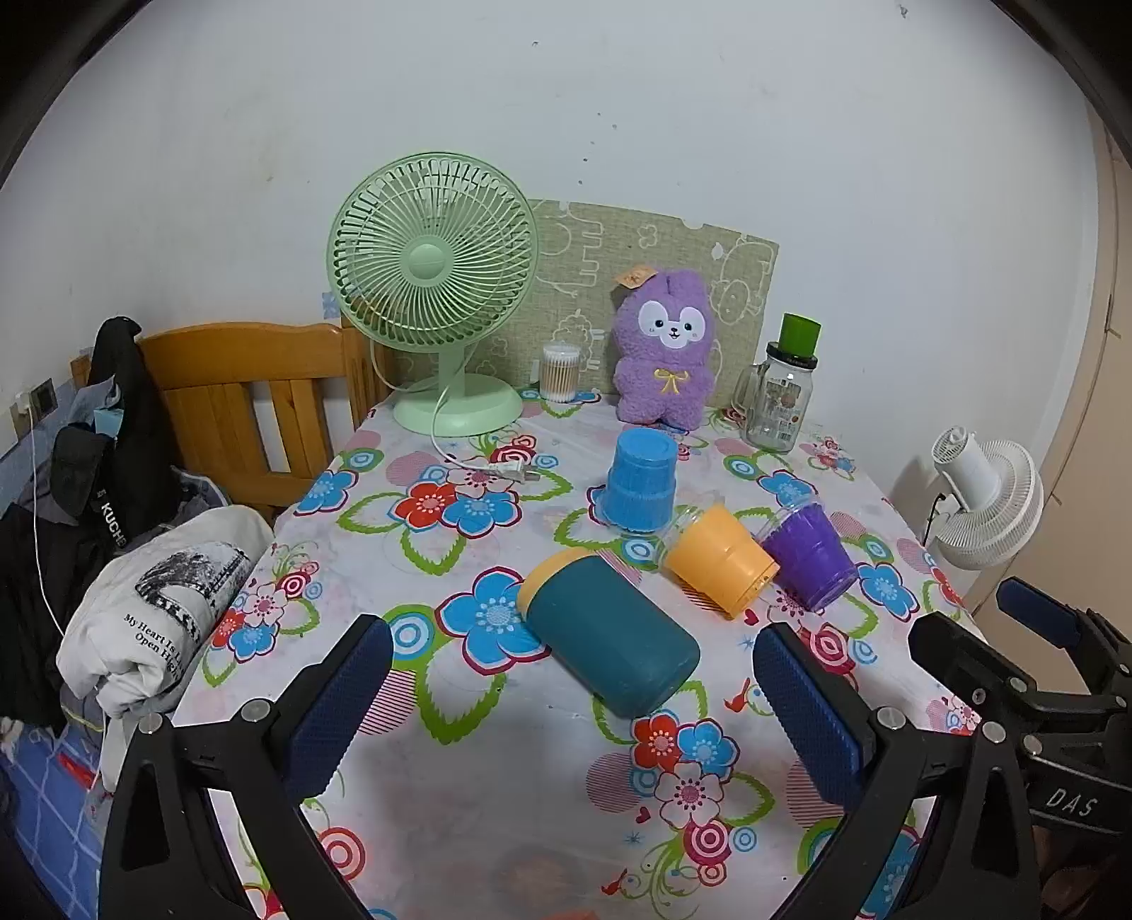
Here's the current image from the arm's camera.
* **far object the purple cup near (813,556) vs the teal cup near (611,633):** purple cup
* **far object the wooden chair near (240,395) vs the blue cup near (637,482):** wooden chair
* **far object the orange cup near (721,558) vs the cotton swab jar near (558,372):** cotton swab jar
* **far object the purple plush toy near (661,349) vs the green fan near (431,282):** purple plush toy
